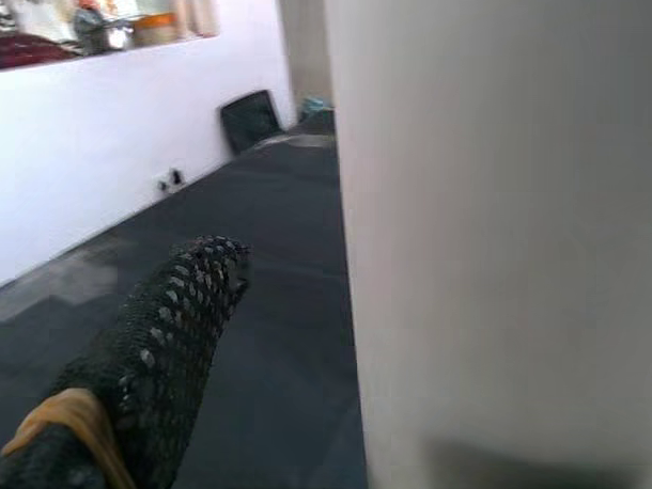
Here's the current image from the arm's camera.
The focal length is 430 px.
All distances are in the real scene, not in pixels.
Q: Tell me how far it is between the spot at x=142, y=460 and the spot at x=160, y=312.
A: Roughly 2.2 centimeters
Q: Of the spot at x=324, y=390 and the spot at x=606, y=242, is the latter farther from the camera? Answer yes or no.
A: No
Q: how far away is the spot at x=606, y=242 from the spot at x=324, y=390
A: Roughly 24.1 centimeters
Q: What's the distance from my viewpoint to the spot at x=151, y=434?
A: Roughly 6.4 centimeters
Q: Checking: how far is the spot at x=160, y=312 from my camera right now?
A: Roughly 7.0 centimeters
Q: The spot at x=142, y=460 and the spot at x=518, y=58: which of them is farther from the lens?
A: The spot at x=142, y=460
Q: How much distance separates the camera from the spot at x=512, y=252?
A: Roughly 4.9 centimeters
